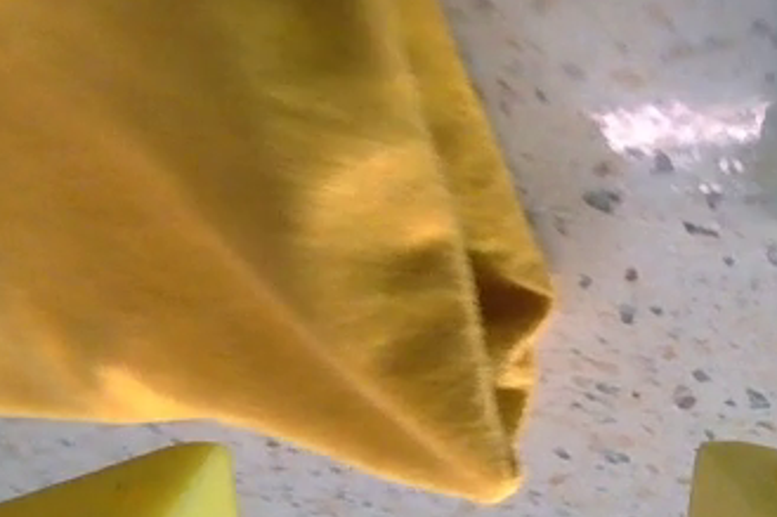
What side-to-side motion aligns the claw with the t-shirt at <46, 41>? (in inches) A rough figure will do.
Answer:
2 inches to the left
